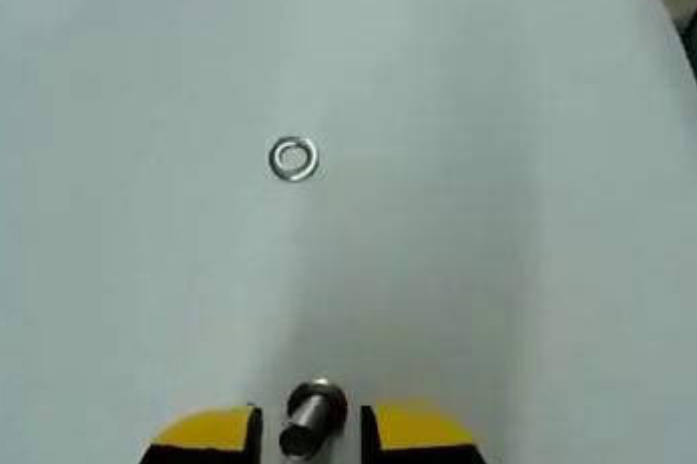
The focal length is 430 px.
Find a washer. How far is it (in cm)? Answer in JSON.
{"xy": [294, 157], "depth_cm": 17.2}
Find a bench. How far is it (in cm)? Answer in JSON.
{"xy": [39, 234], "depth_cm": 17.7}
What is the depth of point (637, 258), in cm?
14.2
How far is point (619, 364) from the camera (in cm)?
13.2
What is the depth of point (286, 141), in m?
0.174
